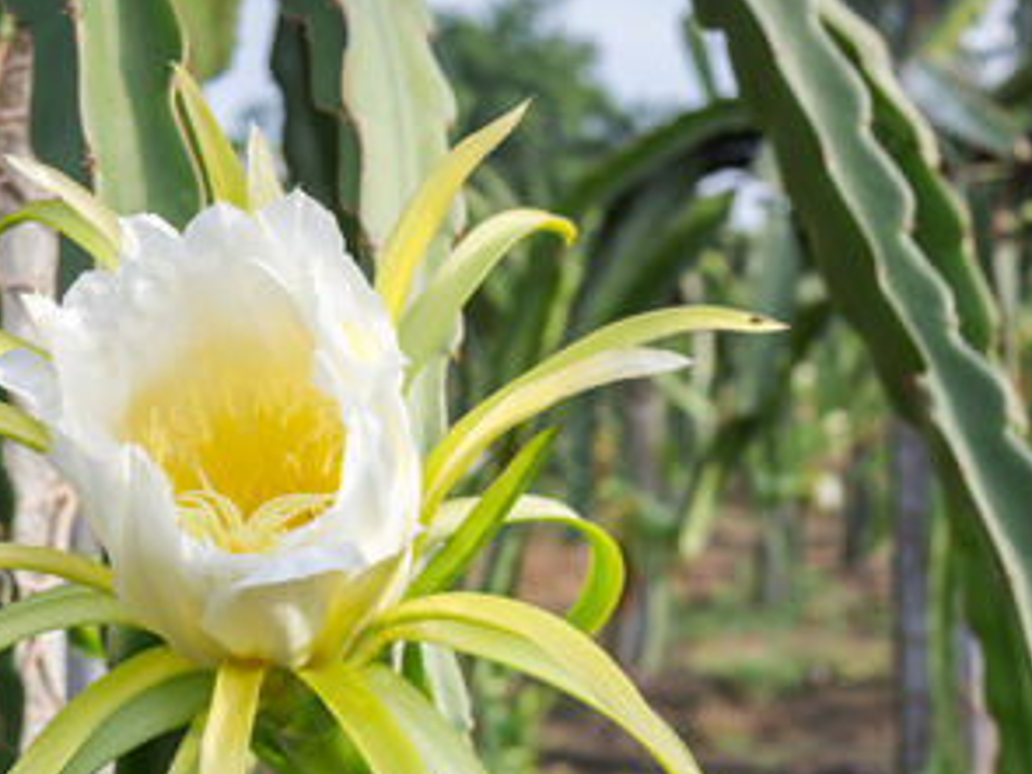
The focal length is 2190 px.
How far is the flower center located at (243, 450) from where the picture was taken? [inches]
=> 29.8 in
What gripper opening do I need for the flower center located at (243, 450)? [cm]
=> 7.5 cm
